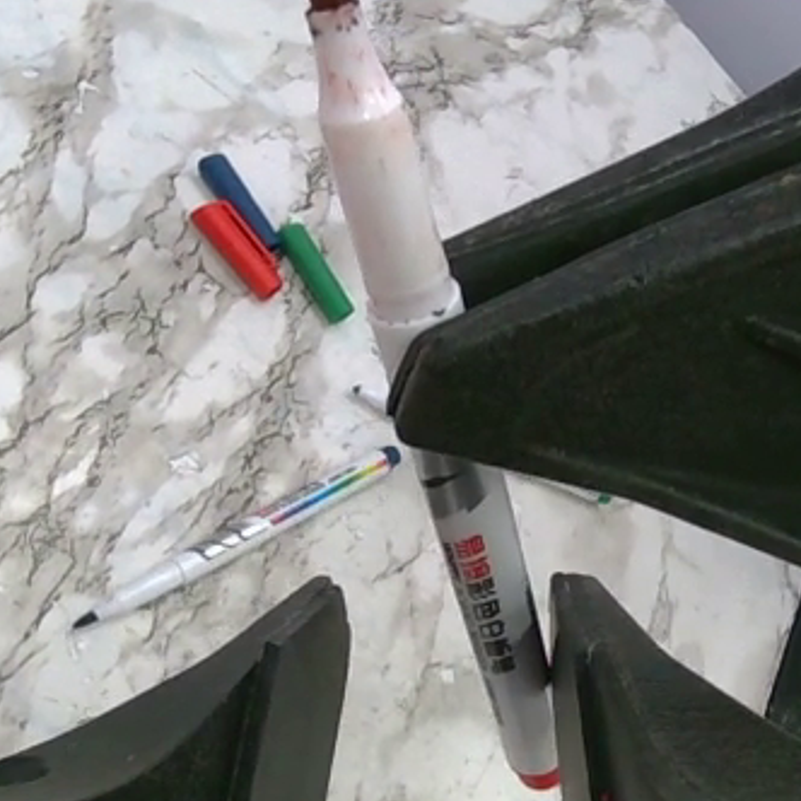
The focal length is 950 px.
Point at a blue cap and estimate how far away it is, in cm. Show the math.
Position in the image: (223, 177)
Edge pixels: (205, 157), (276, 251)
Apparent size = √((276 - 205)² + (251 - 157)²) = 118 px
Physical size ≈ 4.5 cm
Depth = focal length · physical size / apparent size = 950 · 4.5 / 118 = 36.2 cm
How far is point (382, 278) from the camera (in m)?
0.093
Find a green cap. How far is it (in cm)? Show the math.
Position in the image: (307, 261)
Edge pixels: (284, 223), (344, 320)
Apparent size = √((344 - 284)² + (320 - 223)²) = 114 px
Physical size ≈ 4.4 cm
Depth = focal length · physical size / apparent size = 950 · 4.4 / 114 = 36.7 cm
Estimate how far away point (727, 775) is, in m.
0.072
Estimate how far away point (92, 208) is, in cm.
33.7
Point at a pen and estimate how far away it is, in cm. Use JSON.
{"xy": [259, 527], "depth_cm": 33.2}
